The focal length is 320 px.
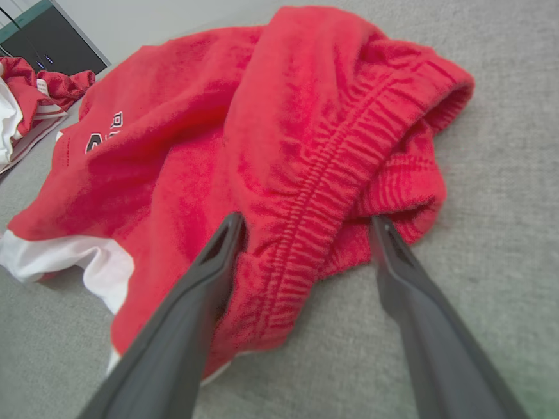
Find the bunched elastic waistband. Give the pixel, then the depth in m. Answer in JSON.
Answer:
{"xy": [326, 190], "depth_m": 0.094}

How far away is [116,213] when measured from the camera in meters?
0.165

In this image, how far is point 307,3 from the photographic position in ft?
0.883

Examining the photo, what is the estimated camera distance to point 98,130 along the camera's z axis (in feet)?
0.736

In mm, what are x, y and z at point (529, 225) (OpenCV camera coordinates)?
(71, 5, 82)

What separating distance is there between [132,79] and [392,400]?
21.5 centimetres

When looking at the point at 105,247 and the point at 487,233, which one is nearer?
the point at 487,233

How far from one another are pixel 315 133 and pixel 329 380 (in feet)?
0.237

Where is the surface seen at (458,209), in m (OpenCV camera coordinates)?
(0.056, 0.000, 0.094)

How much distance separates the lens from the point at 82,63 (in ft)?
6.029

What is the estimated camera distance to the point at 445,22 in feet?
0.500

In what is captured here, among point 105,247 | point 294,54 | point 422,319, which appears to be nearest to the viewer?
point 422,319

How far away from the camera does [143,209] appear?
16.3 centimetres

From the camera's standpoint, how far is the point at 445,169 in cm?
10.4

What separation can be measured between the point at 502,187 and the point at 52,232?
0.196 meters

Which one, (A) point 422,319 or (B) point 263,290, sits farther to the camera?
(B) point 263,290

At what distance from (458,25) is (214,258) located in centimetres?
16.1

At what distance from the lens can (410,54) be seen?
10.7 cm
